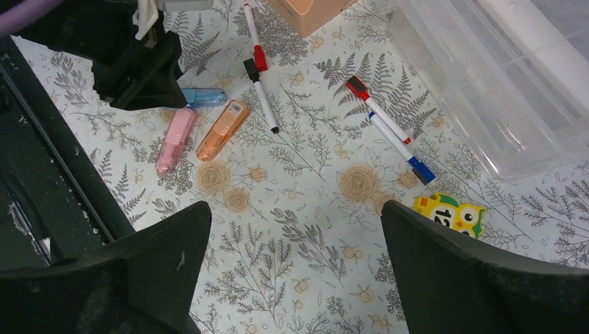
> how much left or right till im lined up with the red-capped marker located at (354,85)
right 7.0 cm
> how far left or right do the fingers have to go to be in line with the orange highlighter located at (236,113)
left 7.3 cm
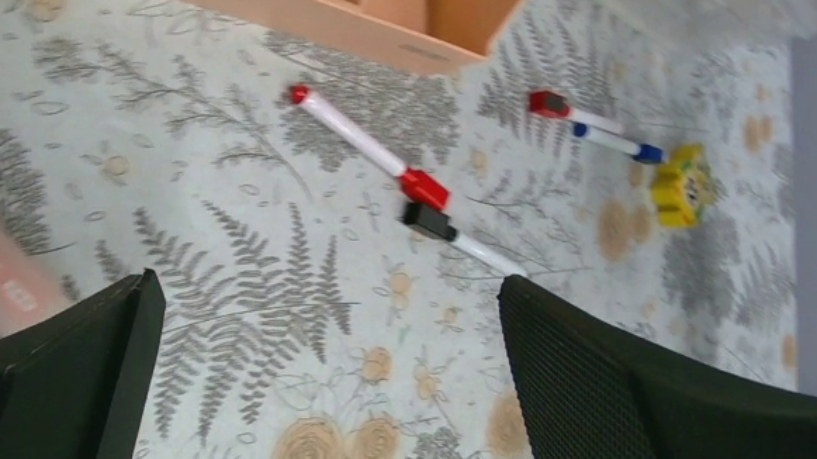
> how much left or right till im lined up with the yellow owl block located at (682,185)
right 27.6 cm
